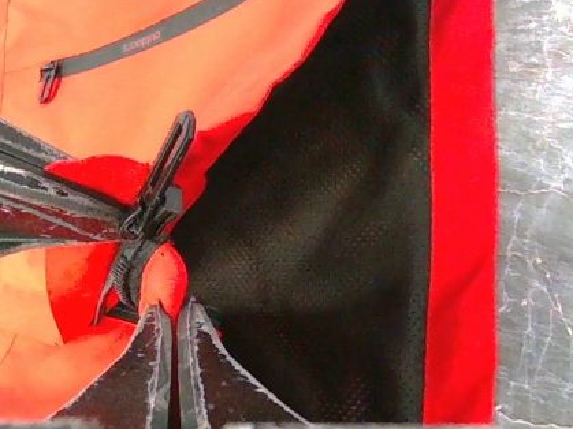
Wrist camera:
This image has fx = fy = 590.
Query: Estimate depth: the spot at (x=114, y=32). (in cm)
Result: 34.8 cm.
Query: Depth to the spot at (x=572, y=41), please. (in cm)
Result: 23.0 cm.
Query: How far does the spot at (x=23, y=21) lie from the point of view of this shot? (in cm)
Result: 38.9 cm.
